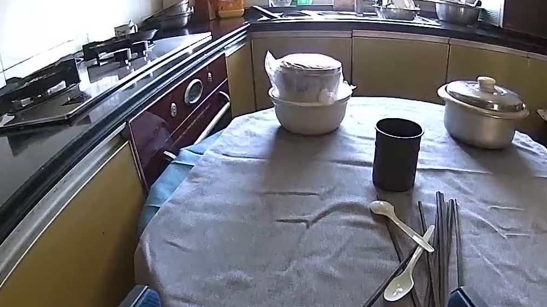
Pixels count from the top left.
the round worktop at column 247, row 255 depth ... 44.1cm
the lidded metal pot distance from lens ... 62.0cm
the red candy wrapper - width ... not found
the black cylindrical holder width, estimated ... 7.0cm
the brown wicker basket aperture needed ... no brown wicker basket visible
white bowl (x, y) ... column 308, row 111
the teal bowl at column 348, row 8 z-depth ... not visible
